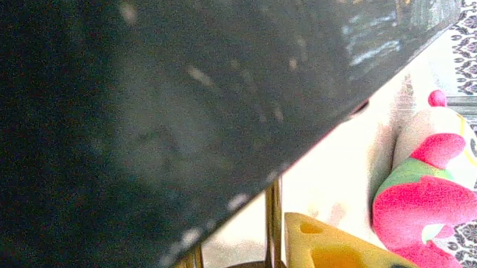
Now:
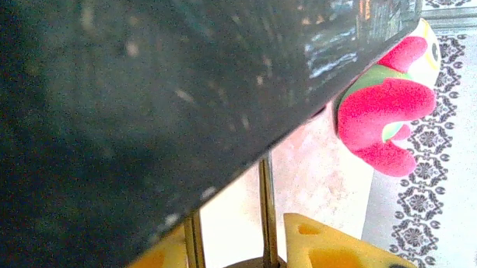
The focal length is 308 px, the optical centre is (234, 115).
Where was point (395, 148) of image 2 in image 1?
[438, 251]
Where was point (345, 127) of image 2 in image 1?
[381, 223]
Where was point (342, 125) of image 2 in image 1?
[378, 220]
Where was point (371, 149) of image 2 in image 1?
[411, 250]
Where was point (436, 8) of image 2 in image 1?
[470, 95]
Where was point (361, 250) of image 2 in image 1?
on the gripper
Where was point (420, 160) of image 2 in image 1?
[466, 257]
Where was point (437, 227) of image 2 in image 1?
out of view
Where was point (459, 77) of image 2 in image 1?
out of view
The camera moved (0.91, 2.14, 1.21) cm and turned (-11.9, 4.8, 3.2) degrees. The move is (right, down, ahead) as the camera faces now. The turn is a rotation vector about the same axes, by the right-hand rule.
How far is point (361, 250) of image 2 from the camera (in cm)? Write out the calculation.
Match in image 1: it moves with the camera, so can't triangulate
Depth ≈ 6.8 cm
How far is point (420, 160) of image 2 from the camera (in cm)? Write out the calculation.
Match in image 1: (466, 257)
Lens distortion: small
Corrected for the turn = (466, 257) rotated by (11.9, -4.8, -3.2) degrees = (420, 169)
Shift in y = 169 − 160 = 9 px, too small to triangulate
Depth ≈ 56.3 cm
